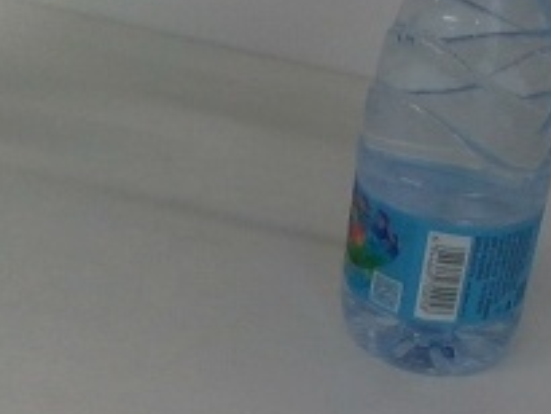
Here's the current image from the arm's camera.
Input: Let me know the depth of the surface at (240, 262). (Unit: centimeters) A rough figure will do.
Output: 47 cm
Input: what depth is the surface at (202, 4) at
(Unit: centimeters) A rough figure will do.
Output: 65 cm
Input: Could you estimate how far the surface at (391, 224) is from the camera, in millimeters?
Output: 395 mm
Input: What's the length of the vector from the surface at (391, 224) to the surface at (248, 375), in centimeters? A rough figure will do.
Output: 7 cm
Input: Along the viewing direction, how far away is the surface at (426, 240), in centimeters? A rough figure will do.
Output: 39 cm
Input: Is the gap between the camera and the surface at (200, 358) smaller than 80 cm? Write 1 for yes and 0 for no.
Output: 1
